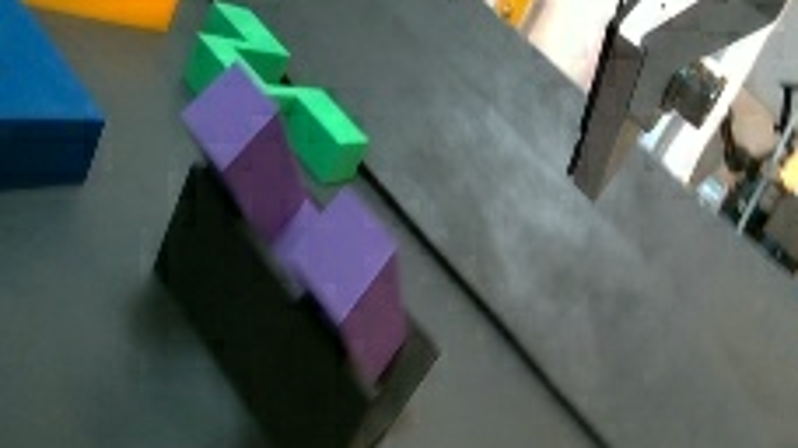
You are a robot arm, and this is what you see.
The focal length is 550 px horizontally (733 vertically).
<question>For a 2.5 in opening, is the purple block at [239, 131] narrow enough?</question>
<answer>Yes</answer>
